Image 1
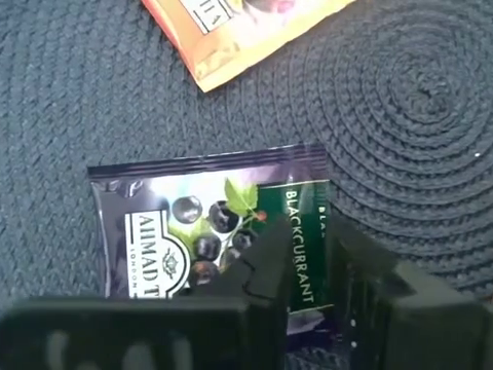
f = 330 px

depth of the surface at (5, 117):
11.5 cm
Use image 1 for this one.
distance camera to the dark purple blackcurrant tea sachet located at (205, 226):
10.0 cm
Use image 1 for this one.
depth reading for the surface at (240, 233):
9.9 cm
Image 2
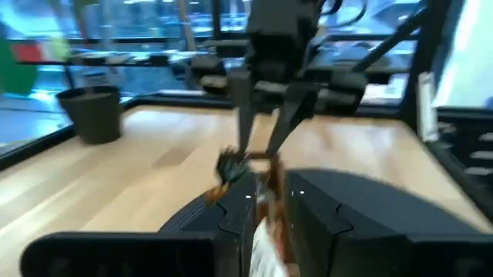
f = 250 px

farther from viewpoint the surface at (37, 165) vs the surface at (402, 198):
the surface at (37, 165)
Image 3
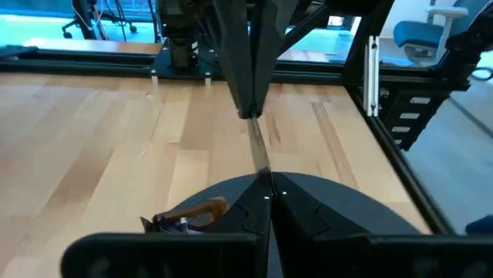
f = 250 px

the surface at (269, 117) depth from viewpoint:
45.3 cm
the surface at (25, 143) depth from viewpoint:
36.6 cm
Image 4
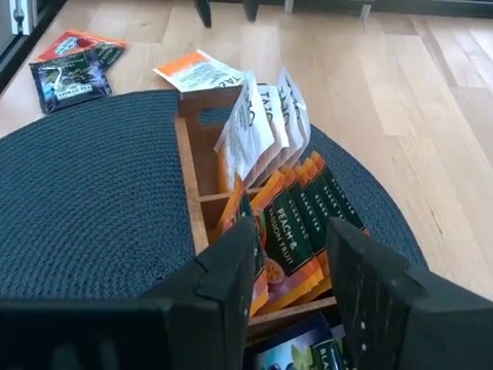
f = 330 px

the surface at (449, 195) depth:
27.7 cm
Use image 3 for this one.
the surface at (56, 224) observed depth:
28.1 cm
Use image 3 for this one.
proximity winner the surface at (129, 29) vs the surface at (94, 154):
the surface at (94, 154)
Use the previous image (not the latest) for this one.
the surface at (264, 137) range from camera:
41.3 cm
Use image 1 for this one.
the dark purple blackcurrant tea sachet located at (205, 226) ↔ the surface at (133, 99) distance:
5.0 cm
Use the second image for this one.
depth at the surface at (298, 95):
24.7 cm
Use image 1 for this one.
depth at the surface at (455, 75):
10.8 cm
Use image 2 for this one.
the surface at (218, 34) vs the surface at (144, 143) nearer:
the surface at (144, 143)
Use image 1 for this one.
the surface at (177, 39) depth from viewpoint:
11.1 cm
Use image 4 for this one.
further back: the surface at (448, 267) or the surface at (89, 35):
the surface at (89, 35)
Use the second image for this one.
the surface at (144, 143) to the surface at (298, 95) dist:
37.6 cm
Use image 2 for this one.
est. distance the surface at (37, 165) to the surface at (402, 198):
58.8 cm
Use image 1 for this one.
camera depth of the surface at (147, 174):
10.8 cm
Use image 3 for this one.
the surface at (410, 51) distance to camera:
196.9 cm
